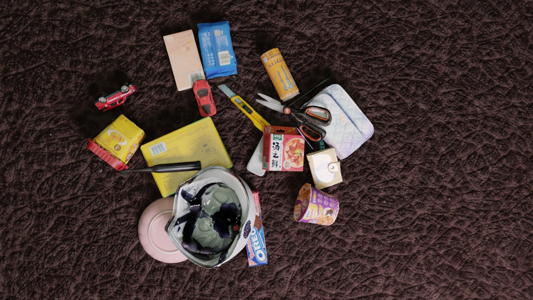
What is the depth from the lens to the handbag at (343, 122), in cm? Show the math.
Opposite edges: (316, 94), (359, 147)
True span across the view: about 19.5 cm
Span in the image = sqrt((359 - 316)^2 + (147 - 94)^2) = 68 px
Focal length: about 380 px
Depth = focal length * true span / span in the image = 380 * 19.5 / 68 = 109.0 cm
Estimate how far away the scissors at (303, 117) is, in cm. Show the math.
Opposite edges: (256, 100), (331, 117)
True span across the view: about 21.9 cm
Span in the image = sqrt((331 - 256)^2 + (117 - 100)^2) = 77 px
Depth = focal length * true span / span in the image = 380 * 21.9 / 77 = 108.1 cm
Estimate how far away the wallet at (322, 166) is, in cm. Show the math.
Opposite edges: (320, 150), (330, 186)
True span across the view: about 10.7 cm
Span in the image = sqrt((330 - 320)^2 + (186 - 150)^2) = 37 px
Depth = focal length * true span / span in the image = 380 * 10.7 / 37 = 109.9 cm
